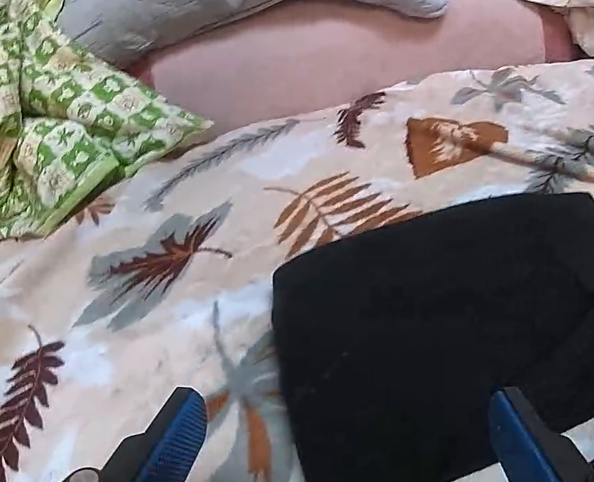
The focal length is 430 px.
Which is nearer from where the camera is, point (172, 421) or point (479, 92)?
point (172, 421)

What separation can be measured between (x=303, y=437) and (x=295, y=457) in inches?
0.49

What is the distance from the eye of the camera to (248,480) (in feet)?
0.593

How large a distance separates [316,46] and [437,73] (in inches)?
7.31

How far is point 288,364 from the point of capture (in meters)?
0.216

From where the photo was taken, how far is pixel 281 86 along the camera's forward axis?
1.953ft

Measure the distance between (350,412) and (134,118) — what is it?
0.459m

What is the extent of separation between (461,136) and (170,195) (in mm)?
313

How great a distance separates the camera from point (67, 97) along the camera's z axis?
48.5cm

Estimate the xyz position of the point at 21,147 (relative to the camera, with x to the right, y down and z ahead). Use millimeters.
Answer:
(-366, -129, 465)

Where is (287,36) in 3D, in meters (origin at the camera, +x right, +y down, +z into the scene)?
(-0.021, -0.299, 0.571)

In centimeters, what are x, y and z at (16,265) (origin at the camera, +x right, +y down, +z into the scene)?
(-33.5, 2.1, 42.4)

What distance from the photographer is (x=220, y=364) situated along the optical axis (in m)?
0.245

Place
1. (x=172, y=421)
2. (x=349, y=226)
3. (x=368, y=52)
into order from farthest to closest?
1. (x=368, y=52)
2. (x=349, y=226)
3. (x=172, y=421)

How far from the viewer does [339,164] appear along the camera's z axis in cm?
42.0

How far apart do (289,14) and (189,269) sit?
42.5 cm

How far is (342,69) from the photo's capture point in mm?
587

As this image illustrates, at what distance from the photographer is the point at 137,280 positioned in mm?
342

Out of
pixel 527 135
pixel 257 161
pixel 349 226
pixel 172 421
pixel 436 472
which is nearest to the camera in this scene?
pixel 172 421

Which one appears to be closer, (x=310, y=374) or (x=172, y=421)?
(x=172, y=421)

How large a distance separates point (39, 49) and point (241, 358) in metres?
0.567

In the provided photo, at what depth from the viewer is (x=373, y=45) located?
57.3cm
